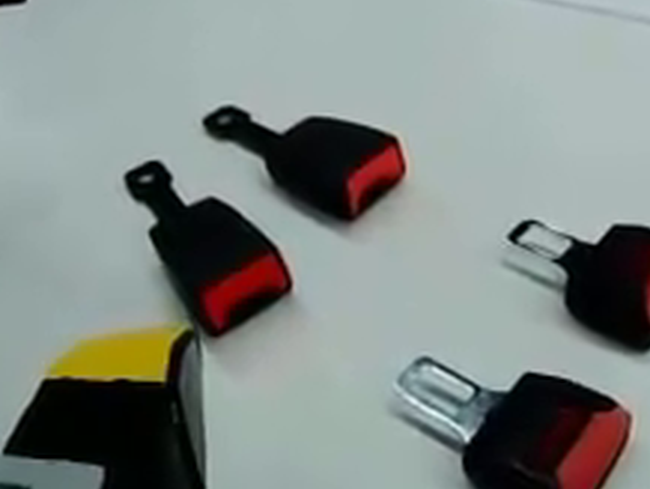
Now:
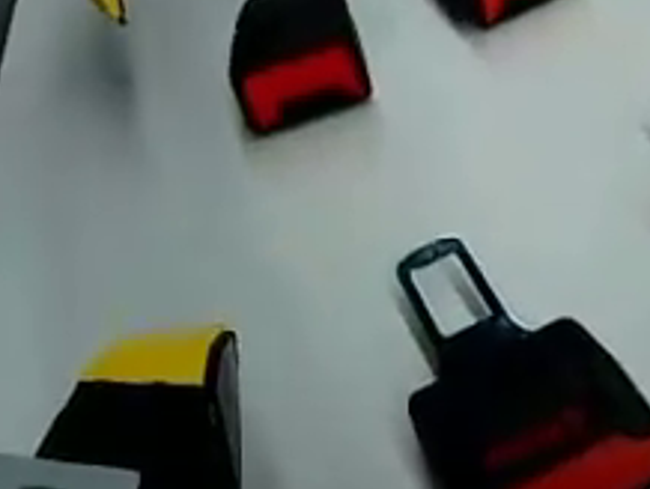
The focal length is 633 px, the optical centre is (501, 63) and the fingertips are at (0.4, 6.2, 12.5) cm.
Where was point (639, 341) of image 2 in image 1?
[572, 370]
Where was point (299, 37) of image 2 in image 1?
[231, 254]
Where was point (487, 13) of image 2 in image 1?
[352, 209]
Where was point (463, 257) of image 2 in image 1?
[436, 365]
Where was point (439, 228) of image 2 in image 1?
[409, 355]
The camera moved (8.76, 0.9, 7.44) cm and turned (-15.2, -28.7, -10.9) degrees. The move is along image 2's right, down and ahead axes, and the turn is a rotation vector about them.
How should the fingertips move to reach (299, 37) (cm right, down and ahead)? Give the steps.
In image 1: (231, 254)
Lens distortion: too large to triangulate
Estimated depth ≈ 22.7 cm
Right of the camera ≈ -7.5 cm
Down from the camera ≈ -1.0 cm
Offset = (right, down, depth) - fingertips = (-7.5, -1.0, 22.7) - (0.4, 6.2, 12.5) = (-7.9, -7.2, 10.2) cm
Between the fingers? no
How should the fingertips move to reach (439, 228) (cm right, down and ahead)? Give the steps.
In image 1: (409, 355)
Lens distortion: too large to triangulate
Estimated depth ≈ 19.1 cm
Right of the camera = (x - centre x) * depth / focal length = (439 - 501) * 19.1 / 633 = -1.9 cm
Down from the camera = (y - centre y) * depth / focal length = (228 - 63) * 19.1 / 633 = 5.0 cm
Offset = (right, down, depth) - fingertips = (-1.9, 5.0, 19.1) - (0.4, 6.2, 12.5) = (-2.3, -1.2, 6.6) cm
Between the fingers? no
